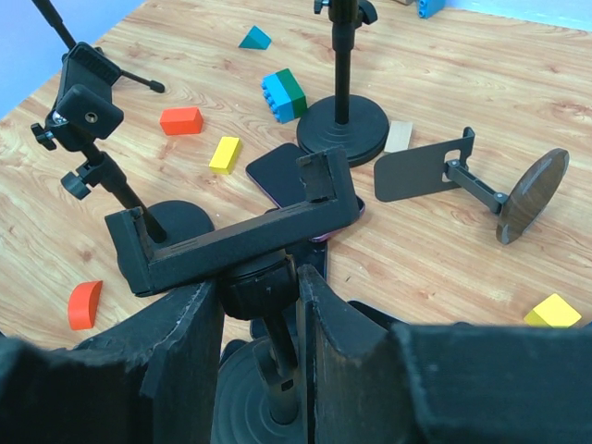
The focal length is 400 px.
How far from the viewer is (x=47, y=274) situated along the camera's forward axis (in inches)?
17.47

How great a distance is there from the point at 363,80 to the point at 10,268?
506 millimetres

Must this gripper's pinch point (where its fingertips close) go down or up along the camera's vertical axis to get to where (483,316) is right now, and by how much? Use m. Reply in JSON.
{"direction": "down", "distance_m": 0.067}

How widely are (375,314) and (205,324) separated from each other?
28.0cm

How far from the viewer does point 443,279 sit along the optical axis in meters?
0.380

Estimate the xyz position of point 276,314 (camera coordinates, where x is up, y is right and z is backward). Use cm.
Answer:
(-3.0, -0.7, -13.0)

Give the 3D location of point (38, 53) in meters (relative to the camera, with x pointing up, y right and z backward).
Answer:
(0.297, -0.453, -0.669)

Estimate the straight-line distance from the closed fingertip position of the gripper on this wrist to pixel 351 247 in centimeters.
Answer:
27.2

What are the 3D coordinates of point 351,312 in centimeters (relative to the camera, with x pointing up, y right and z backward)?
(-2.1, 1.3, -9.5)

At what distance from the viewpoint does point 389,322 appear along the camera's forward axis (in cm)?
35.8

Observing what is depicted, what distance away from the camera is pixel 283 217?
115 mm

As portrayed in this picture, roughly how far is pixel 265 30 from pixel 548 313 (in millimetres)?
555

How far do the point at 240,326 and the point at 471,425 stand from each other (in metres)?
0.366

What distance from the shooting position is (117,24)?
0.718 metres

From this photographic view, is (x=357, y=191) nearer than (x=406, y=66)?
Yes

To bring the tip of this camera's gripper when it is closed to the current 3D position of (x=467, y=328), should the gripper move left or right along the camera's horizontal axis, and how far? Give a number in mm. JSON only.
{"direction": "right", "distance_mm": 28}

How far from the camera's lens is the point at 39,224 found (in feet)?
1.593

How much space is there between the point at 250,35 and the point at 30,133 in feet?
1.208

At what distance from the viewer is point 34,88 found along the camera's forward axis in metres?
0.685

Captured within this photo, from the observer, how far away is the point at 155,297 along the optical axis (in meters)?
0.405

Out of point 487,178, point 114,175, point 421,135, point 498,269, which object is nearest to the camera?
point 114,175

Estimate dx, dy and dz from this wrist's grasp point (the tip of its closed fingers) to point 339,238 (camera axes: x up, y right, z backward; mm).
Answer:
(0, 58, -271)

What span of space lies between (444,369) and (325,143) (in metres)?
0.448

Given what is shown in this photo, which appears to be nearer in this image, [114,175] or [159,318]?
[159,318]

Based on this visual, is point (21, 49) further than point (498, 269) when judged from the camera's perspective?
Yes

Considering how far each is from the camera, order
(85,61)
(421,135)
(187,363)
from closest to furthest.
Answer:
(187,363), (85,61), (421,135)

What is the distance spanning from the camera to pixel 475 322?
356mm
